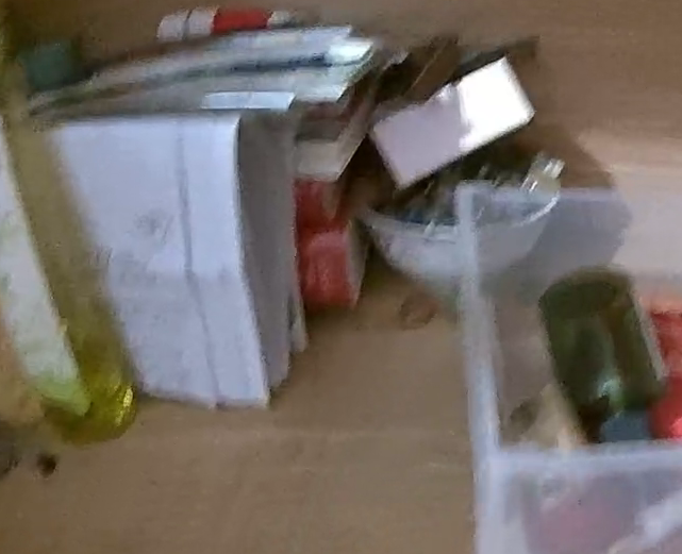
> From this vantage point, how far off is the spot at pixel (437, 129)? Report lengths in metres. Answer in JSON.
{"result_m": 0.311}
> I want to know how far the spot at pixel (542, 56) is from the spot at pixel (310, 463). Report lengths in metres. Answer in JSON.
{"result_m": 0.258}
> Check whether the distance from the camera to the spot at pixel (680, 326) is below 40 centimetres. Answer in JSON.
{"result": true}
